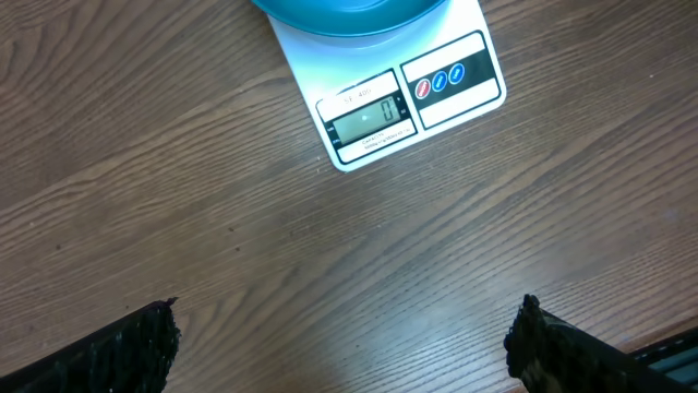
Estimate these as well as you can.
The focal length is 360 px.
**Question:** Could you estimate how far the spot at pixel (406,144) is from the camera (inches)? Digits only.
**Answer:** 11

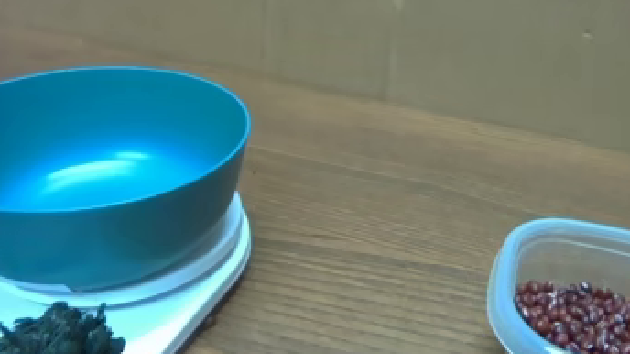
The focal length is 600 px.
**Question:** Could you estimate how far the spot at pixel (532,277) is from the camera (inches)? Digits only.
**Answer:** 13

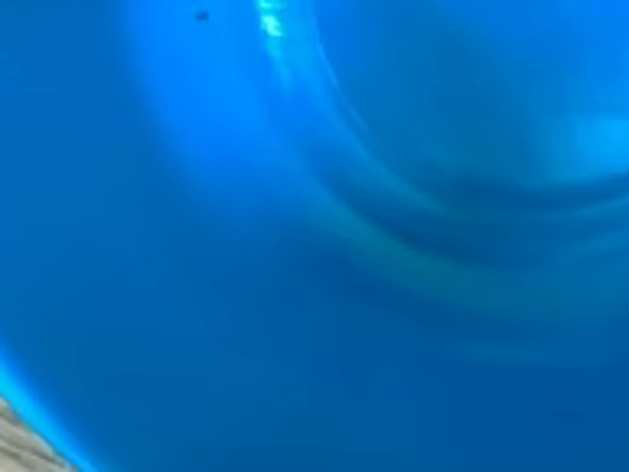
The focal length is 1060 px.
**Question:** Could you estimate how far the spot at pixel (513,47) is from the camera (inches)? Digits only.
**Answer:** 4

